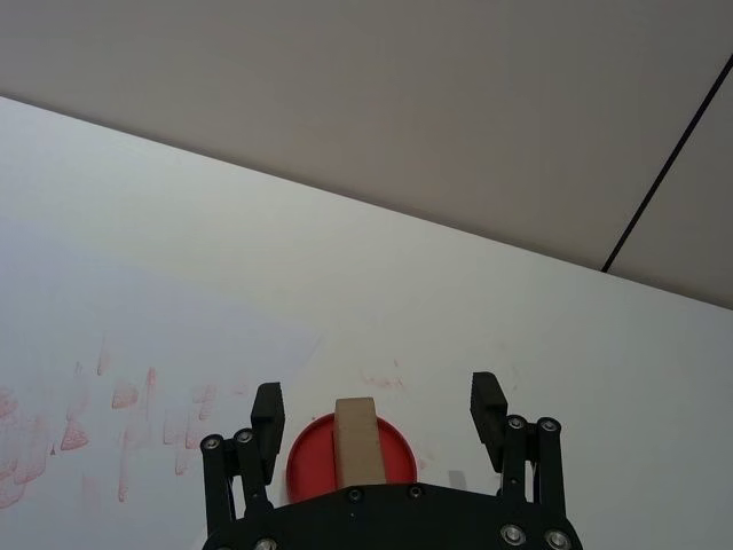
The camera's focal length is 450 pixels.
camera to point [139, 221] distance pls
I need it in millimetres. about 353 millimetres
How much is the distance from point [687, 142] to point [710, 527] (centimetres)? about 24.1 centimetres
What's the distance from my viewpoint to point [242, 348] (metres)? about 0.277 metres
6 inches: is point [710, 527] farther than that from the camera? yes
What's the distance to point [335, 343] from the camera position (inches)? about 11.4 inches
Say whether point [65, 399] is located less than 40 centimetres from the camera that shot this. yes
